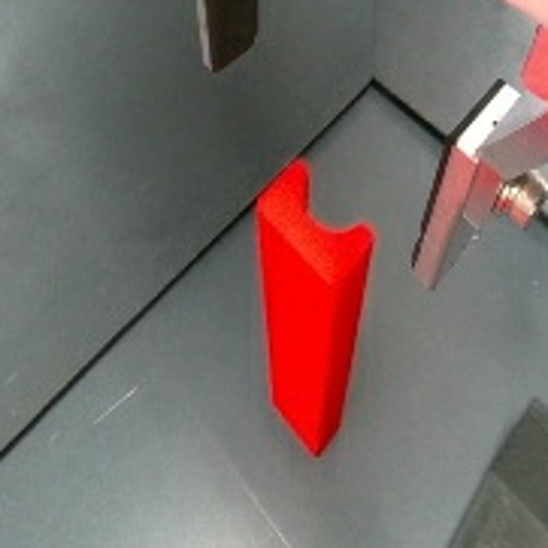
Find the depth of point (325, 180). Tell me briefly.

The estimated depth of point (325, 180) from the camera is 37.0 cm.

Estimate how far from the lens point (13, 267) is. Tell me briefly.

Looking through the camera, point (13, 267) is about 28.0 cm away.

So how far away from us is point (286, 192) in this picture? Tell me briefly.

The camera sees point (286, 192) at a depth of 17.3 cm.

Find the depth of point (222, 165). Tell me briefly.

The distance from the camera to point (222, 165) is 34.0 cm.

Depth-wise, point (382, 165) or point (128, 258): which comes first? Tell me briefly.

Checking point (382, 165) against point (128, 258), the one with less depth is point (128, 258).

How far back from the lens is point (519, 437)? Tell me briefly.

From the lens, point (519, 437) is about 26.1 cm away.

